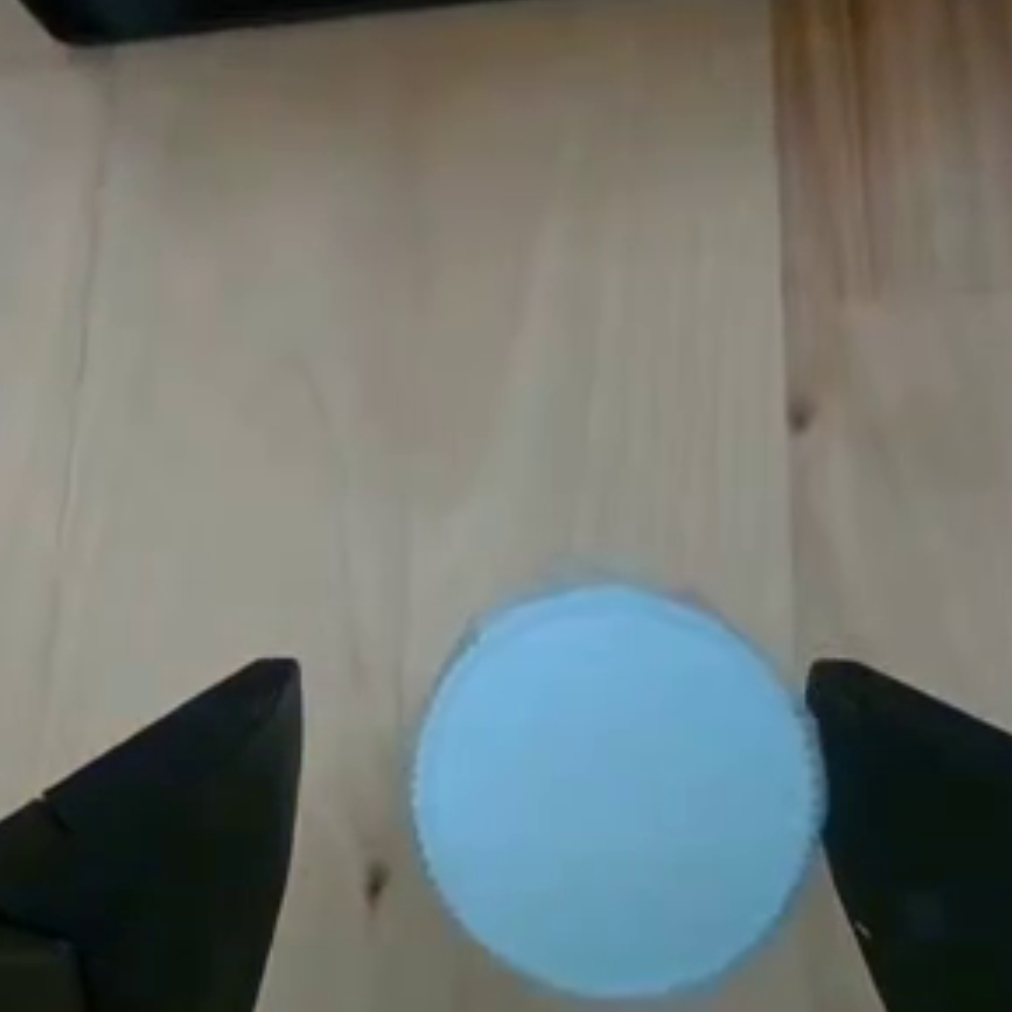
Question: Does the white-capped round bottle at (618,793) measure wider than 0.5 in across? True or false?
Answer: True

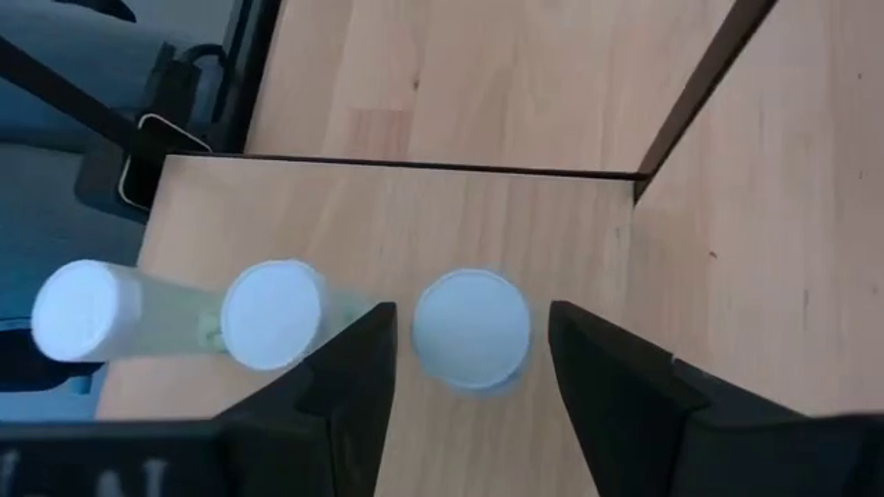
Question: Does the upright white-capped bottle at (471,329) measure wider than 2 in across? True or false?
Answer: False

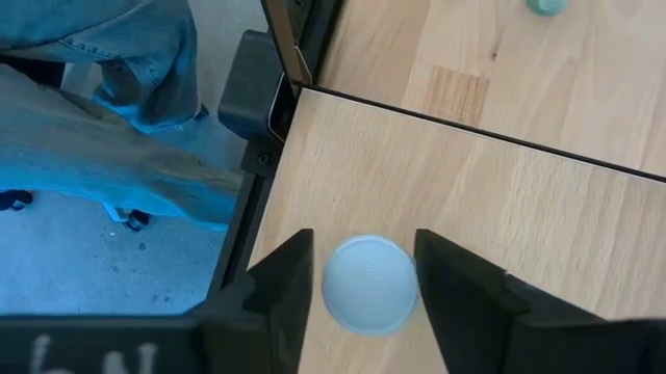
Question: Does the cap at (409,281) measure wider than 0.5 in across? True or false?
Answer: True

